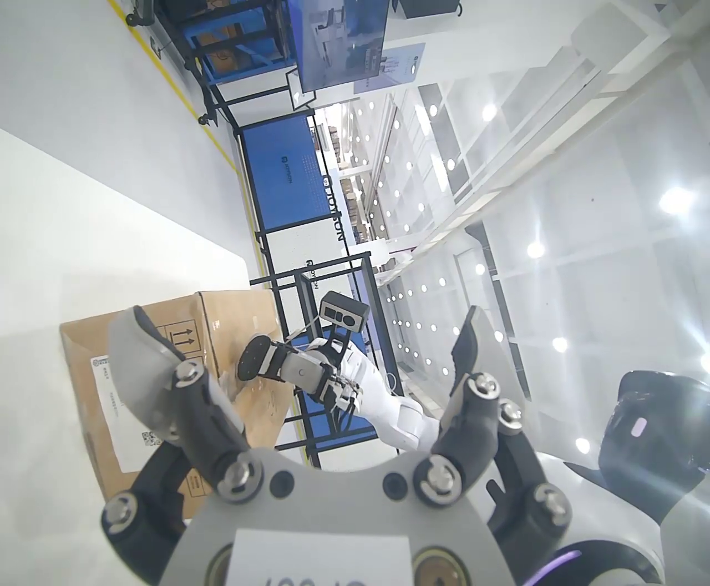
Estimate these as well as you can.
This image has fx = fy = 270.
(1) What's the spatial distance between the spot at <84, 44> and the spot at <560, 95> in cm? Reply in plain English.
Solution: Approximately 513.2 centimeters.
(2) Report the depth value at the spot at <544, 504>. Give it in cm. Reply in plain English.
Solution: Around 6.1 centimeters.
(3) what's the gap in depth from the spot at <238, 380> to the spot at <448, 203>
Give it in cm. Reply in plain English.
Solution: 500.9 centimeters, approximately.
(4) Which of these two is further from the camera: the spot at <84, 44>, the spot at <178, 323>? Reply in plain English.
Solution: The spot at <84, 44>.
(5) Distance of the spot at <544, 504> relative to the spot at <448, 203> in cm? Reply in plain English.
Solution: Best guess: 601.5 centimeters.
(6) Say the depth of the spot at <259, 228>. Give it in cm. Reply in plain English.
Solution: It's roughly 335.1 centimeters from the lens.
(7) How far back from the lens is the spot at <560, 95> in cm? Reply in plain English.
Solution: The camera is 339.2 centimeters from the spot at <560, 95>.
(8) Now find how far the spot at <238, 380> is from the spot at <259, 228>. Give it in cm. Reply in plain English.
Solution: It's about 331.0 centimeters.
